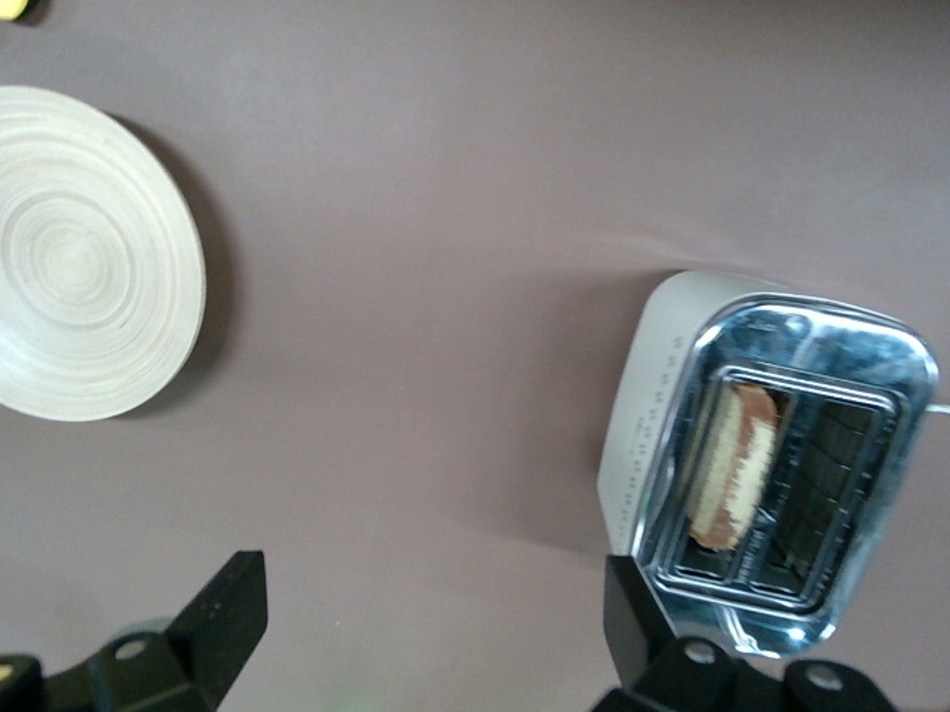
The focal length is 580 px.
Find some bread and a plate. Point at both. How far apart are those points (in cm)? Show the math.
Bread: at (736, 456), depth ≈ 33.3 cm
Plate: at (100, 245), depth ≈ 54.4 cm
Difference in the image plane ≈ 53.9 cm
Depth difference = 54.4 - 33.3 = 21.1 cm
Total distance = sqrt(difference in the image plane^2 + depth difference^2) = sqrt(53.9^2 + 21.1^2) = 57.9 cm
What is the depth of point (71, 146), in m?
0.509
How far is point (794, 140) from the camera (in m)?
0.477
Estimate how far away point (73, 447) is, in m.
0.610
